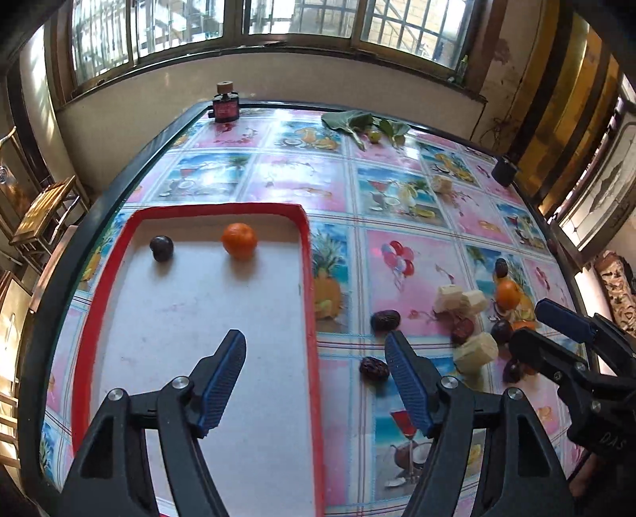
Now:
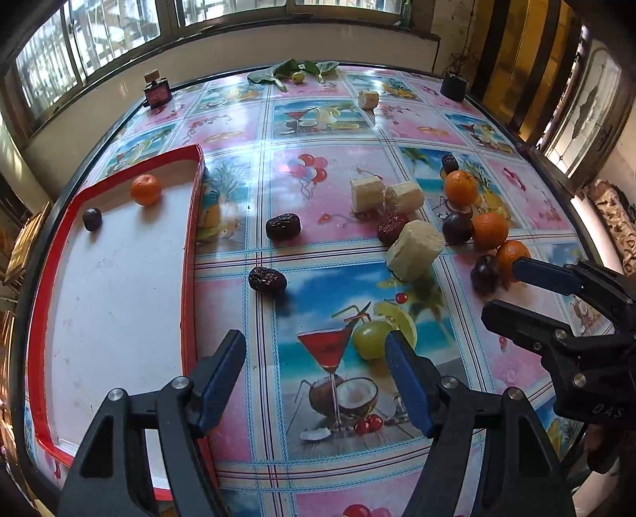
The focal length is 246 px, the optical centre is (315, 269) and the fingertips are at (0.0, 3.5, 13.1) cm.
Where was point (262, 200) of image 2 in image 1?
[362, 285]
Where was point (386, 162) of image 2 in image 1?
[456, 261]
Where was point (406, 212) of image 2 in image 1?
[470, 317]
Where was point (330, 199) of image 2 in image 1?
[417, 294]
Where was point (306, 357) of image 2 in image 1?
[394, 428]
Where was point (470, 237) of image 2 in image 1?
[508, 340]
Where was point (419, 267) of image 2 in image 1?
[477, 366]
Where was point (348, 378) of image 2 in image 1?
[420, 443]
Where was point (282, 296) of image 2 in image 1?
[382, 381]
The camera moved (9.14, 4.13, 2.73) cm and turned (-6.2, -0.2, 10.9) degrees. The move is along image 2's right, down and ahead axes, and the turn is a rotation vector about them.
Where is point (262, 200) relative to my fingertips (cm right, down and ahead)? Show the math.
In image 1: (362, 285)
Lens distortion: small
With the camera's turn undone = (362, 285) rotated by (6.2, 0.2, -10.9) degrees = (363, 249)
Disparity in x = 363 − 262 = 101 px
Pixels from centre = 363 − 315 = 48 px
Depth = (focal length × move right − pixels from centre × move ahead) / disparity = (246 × 9.14 − 48 × 2.73) / 101 = (2248.44 − 131.04) / 101 = 2117.4 / 101 = 21.0 cm
Right of the camera ≈ -4.7 cm
Down from the camera ≈ -6.1 cm
From the fingertips = (right, down, depth) − fingertips = (-4.7, -6.1, 21.0) − (0.0, 3.5, 13.1) = (-4.7, -9.6, 7.9) cm
Between the fingers? no
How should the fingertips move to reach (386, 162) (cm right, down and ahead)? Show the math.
In image 1: (456, 261)
Lens distortion: too large to triangulate
Depth by eye ≈ 23.3 cm
Right of the camera ≈ 7.5 cm
Down from the camera ≈ -11.1 cm
From the fingertips = (right, down, depth) − fingertips = (7.5, -11.1, 23.3) − (0.0, 3.5, 13.1) = (7.5, -14.6, 10.2) cm
Between the fingers? no
